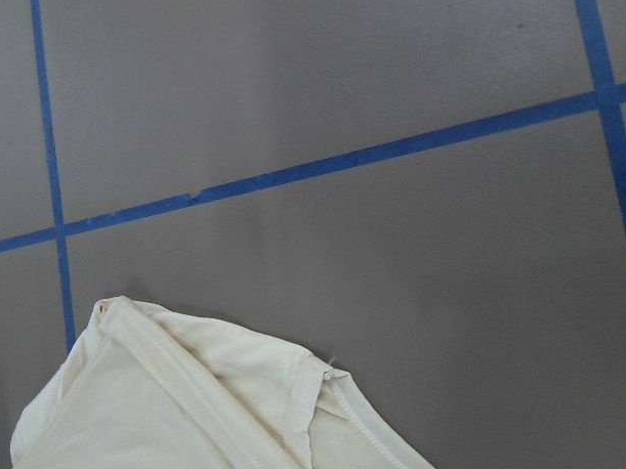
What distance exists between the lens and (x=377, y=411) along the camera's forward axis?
0.943 feet

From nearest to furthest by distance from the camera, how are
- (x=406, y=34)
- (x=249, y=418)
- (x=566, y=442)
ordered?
(x=566, y=442) < (x=406, y=34) < (x=249, y=418)

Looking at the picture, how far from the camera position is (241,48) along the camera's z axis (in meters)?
0.328

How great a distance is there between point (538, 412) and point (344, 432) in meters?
0.111

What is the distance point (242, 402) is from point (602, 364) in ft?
0.706

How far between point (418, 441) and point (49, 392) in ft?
0.918

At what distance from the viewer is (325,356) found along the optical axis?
30.0cm

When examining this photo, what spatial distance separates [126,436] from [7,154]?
25.9 cm

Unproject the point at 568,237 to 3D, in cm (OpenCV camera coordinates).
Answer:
(13.7, 0.1, 25.5)

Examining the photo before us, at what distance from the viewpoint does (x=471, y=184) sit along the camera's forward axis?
27.4 cm

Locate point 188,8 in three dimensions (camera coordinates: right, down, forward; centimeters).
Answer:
(-9.2, -16.6, 34.6)

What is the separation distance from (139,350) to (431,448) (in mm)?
206

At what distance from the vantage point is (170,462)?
1.073 ft

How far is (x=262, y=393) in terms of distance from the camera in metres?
0.313

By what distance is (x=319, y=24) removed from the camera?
310mm

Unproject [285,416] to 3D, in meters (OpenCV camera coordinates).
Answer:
(-0.018, 0.118, 0.307)

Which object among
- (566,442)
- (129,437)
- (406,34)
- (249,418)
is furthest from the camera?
(129,437)

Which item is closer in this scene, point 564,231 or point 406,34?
point 564,231

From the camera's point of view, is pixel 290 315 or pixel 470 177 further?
pixel 290 315

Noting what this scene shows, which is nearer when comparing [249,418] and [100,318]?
[249,418]

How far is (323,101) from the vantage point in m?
0.307

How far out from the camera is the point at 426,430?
27.7 centimetres

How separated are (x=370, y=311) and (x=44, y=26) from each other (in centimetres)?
36.3
